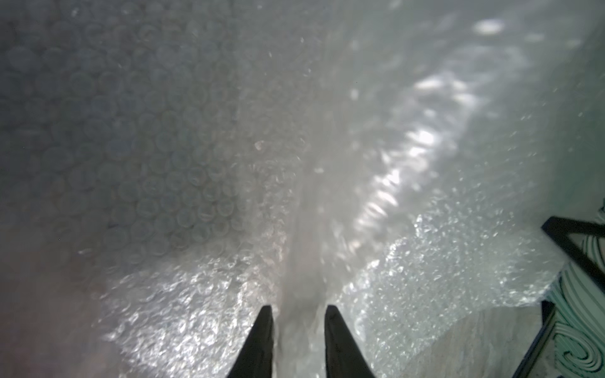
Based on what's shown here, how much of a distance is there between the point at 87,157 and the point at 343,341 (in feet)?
0.420

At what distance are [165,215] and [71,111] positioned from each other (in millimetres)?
55

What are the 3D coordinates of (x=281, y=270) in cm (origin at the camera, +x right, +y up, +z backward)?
(-1.1, -4.9, -14.1)

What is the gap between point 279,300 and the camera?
0.142 metres

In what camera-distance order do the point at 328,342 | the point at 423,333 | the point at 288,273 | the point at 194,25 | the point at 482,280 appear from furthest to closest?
1. the point at 482,280
2. the point at 423,333
3. the point at 288,273
4. the point at 194,25
5. the point at 328,342

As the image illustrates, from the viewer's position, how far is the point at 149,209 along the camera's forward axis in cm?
10.6

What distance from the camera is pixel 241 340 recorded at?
13.3 centimetres

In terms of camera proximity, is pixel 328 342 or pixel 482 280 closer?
pixel 328 342

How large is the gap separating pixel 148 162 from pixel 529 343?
2.038ft

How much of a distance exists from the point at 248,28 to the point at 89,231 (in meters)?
0.125

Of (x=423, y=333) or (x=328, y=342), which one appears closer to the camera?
(x=328, y=342)

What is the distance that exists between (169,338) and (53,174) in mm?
92

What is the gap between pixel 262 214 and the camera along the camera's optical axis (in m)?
0.132

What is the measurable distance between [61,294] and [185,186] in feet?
0.221

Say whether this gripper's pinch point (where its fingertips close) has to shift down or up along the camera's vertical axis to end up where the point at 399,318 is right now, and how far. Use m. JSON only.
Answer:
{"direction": "down", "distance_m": 0.059}

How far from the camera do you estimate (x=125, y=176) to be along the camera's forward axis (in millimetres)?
101

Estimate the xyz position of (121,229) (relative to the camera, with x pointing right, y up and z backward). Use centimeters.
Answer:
(-8.6, -1.7, -10.2)

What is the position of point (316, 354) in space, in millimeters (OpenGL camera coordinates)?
(13, -113, -156)

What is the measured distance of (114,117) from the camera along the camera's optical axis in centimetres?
9.7

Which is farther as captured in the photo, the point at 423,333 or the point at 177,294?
the point at 423,333

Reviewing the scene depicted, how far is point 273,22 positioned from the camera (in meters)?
0.125

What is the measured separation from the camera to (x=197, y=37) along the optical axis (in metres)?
0.109

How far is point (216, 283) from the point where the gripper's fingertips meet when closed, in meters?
0.056

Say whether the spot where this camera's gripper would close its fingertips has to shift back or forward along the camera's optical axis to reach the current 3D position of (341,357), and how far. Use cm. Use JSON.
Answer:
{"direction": "back", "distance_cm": 2.9}

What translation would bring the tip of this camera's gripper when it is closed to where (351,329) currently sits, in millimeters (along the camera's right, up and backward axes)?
(42, -53, -74)

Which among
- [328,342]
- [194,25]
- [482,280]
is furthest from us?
[482,280]

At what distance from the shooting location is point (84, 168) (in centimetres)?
9.4
